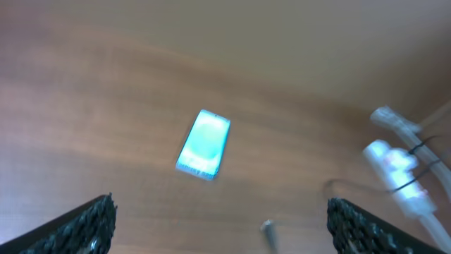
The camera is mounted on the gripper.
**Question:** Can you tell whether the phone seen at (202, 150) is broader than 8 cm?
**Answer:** Nope.

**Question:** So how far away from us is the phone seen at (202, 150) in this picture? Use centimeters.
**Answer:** 38.8 cm.

